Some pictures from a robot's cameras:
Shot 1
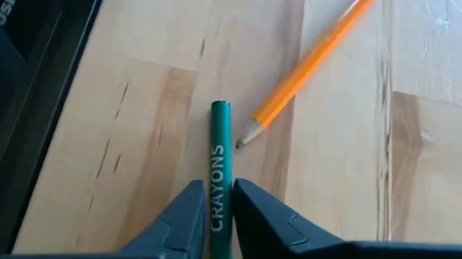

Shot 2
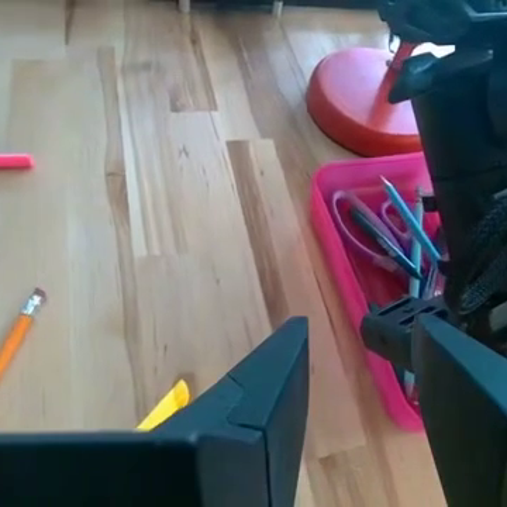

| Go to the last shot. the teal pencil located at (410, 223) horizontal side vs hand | Right |
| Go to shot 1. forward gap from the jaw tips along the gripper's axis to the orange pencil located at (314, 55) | 1.4 cm |
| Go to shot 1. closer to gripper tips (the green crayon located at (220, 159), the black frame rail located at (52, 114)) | The green crayon |
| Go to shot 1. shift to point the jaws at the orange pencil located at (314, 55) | 3.4 cm right, 4.8 cm up |
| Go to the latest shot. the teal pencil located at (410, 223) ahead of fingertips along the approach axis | 26.0 cm |
